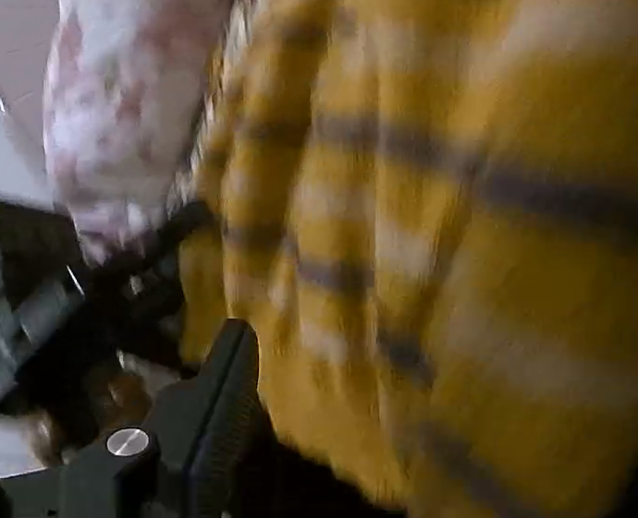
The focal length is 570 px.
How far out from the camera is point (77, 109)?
676 mm

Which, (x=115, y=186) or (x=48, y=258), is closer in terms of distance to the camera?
(x=48, y=258)

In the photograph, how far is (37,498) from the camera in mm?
74

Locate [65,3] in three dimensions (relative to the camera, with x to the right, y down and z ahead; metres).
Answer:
(-0.364, -0.343, 0.677)

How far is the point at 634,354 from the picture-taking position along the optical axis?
0.246ft

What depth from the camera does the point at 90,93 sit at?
664 millimetres

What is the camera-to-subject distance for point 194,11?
25.73 inches

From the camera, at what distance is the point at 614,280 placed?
7.5 cm

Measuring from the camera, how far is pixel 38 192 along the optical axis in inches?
54.57

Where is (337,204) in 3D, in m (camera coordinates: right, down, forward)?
(0.005, -0.014, 0.145)

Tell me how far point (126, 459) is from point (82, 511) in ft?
0.04

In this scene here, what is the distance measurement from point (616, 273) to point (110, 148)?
0.68 meters

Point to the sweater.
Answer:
(496,122)

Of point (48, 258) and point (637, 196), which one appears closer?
point (637, 196)

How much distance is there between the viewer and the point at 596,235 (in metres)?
0.08

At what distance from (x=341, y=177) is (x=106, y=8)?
0.64 metres
